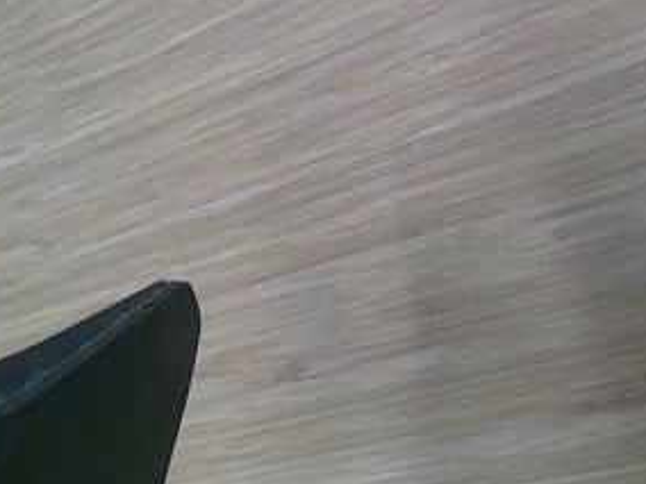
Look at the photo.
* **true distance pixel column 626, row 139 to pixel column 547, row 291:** 4 cm
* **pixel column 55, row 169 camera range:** 29 cm
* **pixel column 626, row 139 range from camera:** 19 cm
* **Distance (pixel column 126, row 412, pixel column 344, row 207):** 12 cm
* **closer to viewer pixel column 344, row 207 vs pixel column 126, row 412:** pixel column 126, row 412
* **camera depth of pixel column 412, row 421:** 22 cm
